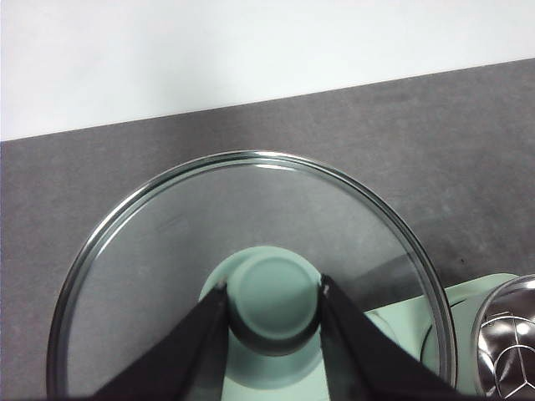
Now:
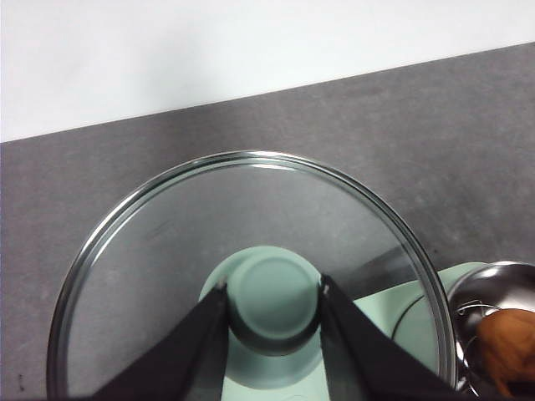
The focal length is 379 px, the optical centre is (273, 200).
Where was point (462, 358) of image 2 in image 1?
[493, 371]
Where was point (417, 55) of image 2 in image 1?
[446, 63]
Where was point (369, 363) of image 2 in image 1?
on the gripper
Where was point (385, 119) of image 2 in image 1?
[413, 126]
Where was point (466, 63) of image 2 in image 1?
[494, 73]
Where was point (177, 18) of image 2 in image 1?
[215, 20]
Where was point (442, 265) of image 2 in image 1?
[469, 275]
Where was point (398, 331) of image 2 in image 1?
[427, 340]
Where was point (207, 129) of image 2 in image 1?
[236, 130]
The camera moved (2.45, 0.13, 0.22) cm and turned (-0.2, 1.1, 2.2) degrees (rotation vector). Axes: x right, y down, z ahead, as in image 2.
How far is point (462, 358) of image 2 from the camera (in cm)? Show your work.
Same point in image 1: (493, 371)
Lens distortion: small
With the camera's turn undone = (493, 371) rotated by (0.2, -1.1, -2.2) degrees = (489, 359)
Disparity in x = 489 - 462 = 27 px
Pixels from centre = 489 - 273 = 216 px
Depth = (focal length · move right - pixels from centre · move ahead) / disparity = (379 · 2.45 - 216 · 0.22) / 27 = (928.55 - 47.52) / 27 = 881.03 / 27 = 32.6 cm
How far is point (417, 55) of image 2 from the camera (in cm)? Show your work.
Same point in image 1: (446, 63)
Lens distortion: small
With the camera's turn undone = (446, 63) rotated by (0.2, -1.1, -2.2) degrees = (432, 56)
Disparity in x = 432 - 417 = 15 px
Pixels from centre = 432 - 273 = 159 px
Depth = (focal length · move right - pixels from centre · move ahead) / disparity = (379 · 2.45 - 159 · 0.22) / 15 = (928.55 - 34.98) / 15 = 893.57 / 15 = 59.6 cm
